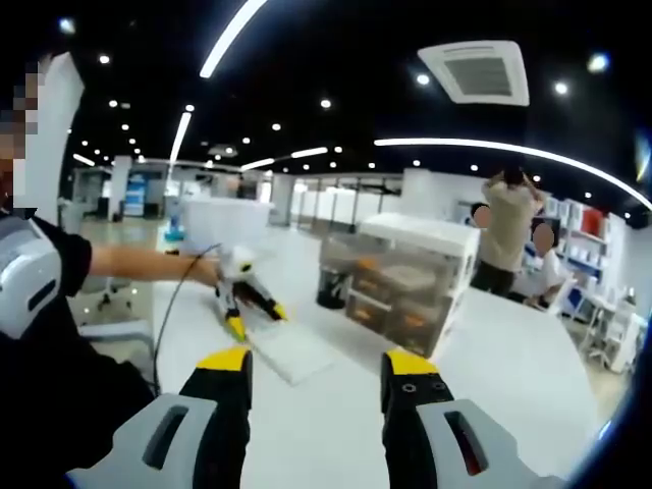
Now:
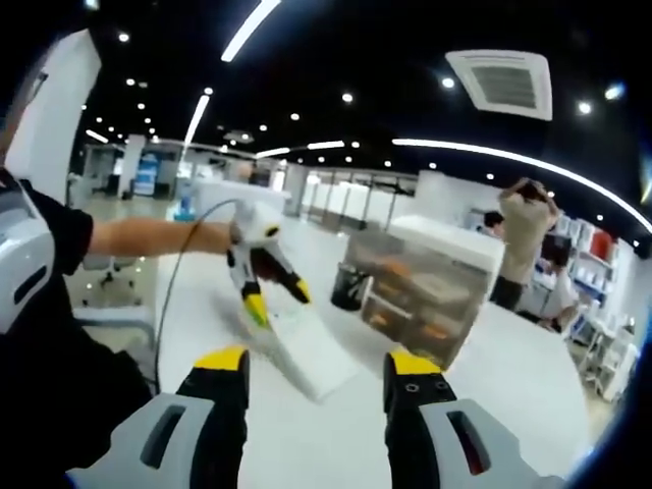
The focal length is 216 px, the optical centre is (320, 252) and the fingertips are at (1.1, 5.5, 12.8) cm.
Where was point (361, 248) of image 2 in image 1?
[338, 249]
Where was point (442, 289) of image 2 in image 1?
[411, 278]
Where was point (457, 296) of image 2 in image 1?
[425, 283]
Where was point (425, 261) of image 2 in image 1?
[395, 253]
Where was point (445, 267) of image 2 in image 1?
[415, 257]
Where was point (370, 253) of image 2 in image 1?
[347, 252]
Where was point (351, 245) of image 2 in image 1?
[324, 247]
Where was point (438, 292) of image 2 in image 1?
[408, 281]
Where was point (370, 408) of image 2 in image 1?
[363, 401]
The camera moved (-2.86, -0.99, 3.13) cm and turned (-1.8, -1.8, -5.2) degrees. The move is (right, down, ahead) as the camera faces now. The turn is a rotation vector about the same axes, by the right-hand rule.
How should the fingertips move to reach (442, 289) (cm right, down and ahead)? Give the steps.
In image 1: (411, 278)
Lens distortion: too large to triangulate
Depth by eye ≈ 22.6 cm
Right of the camera ≈ 14.5 cm
Down from the camera ≈ 4.5 cm
From the fingertips = (right, down, depth) - fingertips = (14.5, 4.5, 22.6) - (1.1, 5.5, 12.8) = (13.4, -1.0, 9.8) cm
If I closed now, would that point be between the fingertips? no
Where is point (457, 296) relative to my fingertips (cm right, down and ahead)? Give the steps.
In image 1: (425, 283)
Lens distortion: too large to triangulate
Depth by eye ≈ 21.6 cm
Right of the camera ≈ 16.3 cm
Down from the camera ≈ 5.3 cm
From the fingertips = (right, down, depth) - fingertips = (16.3, 5.3, 21.6) - (1.1, 5.5, 12.8) = (15.2, -0.2, 8.8) cm
If I closed now, would that point be between the fingertips? no
